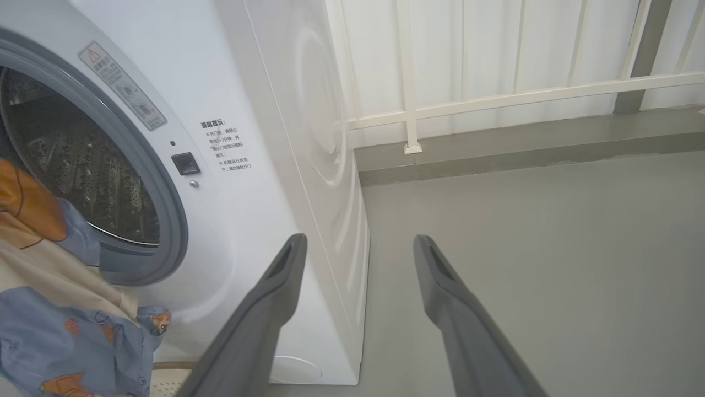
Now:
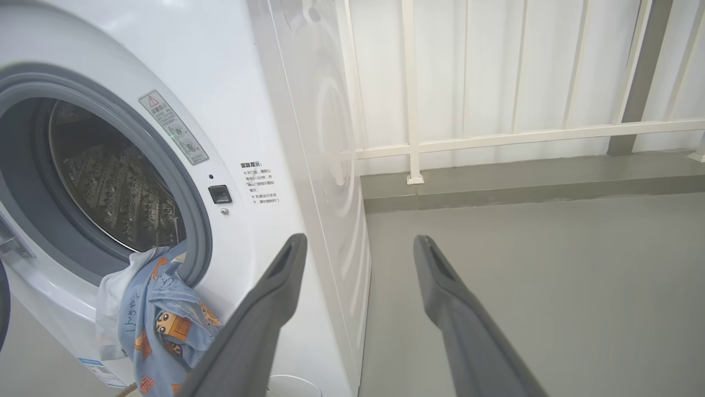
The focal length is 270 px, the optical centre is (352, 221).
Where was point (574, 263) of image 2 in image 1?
[581, 228]
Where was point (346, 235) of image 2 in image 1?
[339, 208]
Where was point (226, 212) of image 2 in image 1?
[195, 184]
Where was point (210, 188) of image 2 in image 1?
[174, 158]
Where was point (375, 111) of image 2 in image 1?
[368, 76]
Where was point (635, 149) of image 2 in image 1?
[643, 106]
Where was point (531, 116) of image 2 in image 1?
[535, 74]
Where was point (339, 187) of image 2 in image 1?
[327, 154]
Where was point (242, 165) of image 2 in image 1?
[203, 125]
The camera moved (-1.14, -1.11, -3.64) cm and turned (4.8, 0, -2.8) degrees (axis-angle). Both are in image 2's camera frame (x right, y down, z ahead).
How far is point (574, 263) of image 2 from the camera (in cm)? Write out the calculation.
Same point in image 1: (581, 228)
Lens distortion: small
With the camera's turn undone = (581, 228) rotated by (-4.8, 0, 2.8) degrees = (582, 262)
Disparity in x = 582 - 574 = 8 px, too small to triangulate
Estimated depth ≈ 70.7 cm
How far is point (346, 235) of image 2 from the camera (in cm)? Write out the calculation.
Same point in image 1: (339, 208)
Lens distortion: small
With the camera's turn undone = (339, 208) rotated by (-4.8, 0, 2.8) degrees = (339, 230)
Disparity in x = 339 - 346 = -7 px, too small to triangulate
Estimated depth ≈ 49.7 cm
